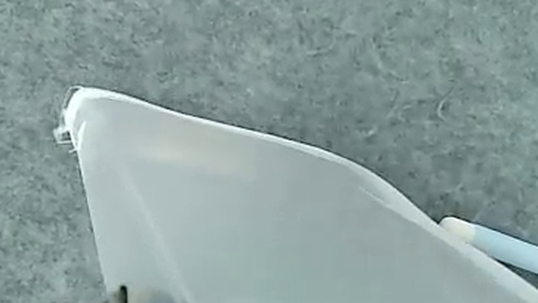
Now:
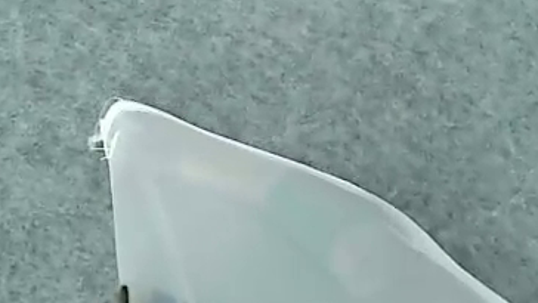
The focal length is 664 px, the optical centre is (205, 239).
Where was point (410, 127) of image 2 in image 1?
[273, 63]
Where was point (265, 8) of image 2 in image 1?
out of view
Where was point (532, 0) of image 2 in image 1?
out of view
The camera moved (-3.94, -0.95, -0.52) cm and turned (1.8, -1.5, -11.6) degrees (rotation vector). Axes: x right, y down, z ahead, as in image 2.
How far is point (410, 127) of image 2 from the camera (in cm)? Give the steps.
Match in image 1: (273, 63)
Lens distortion: small
Without the rotation = (273, 63) rotated by (-1.8, 1.5, 11.6) degrees = (322, 103)
Parallax in x = 322 - 410 = -88 px
Pixels from centre = 322 - 205 = 117 px
Depth = (focal length × move right - pixels from centre × move ahead) / parallax = (664 × (-3.94) - 117 × (-0.52)) / (-88) = (-2616.16 - (-60.84)) / (-88) = -2555.32 / (-88) = 29.0 cm
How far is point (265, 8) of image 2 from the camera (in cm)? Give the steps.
Match in image 1: out of view, so can't triangulate
Depth ≈ 29.4 cm
